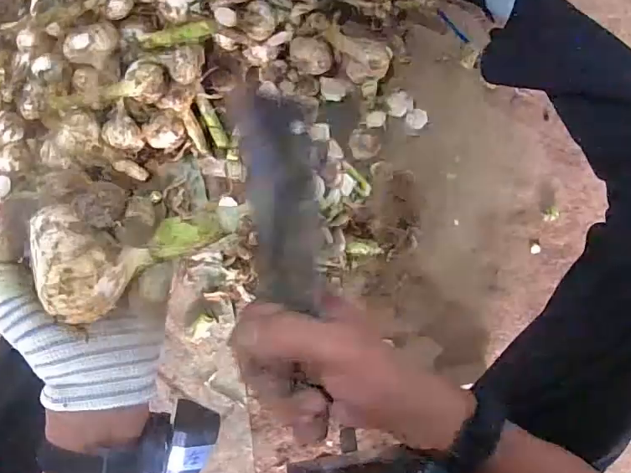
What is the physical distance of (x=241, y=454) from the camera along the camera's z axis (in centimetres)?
67.1

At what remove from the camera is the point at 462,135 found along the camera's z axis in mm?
660

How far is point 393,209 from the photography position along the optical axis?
660 mm

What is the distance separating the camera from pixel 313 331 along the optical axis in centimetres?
27.0

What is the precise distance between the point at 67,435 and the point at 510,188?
60.9 centimetres

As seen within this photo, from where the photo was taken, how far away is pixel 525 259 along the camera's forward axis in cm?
67.6

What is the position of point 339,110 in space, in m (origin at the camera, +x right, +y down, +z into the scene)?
(0.034, -0.160, 0.646)

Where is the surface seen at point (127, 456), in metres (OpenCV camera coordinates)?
(-0.107, 0.129, 0.268)

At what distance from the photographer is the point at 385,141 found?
0.654 meters

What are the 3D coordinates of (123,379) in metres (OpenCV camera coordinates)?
(-0.106, 0.080, 0.264)

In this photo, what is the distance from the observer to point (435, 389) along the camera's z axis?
29.1 cm

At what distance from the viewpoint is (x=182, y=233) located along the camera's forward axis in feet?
0.884

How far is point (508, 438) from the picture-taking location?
0.971 feet
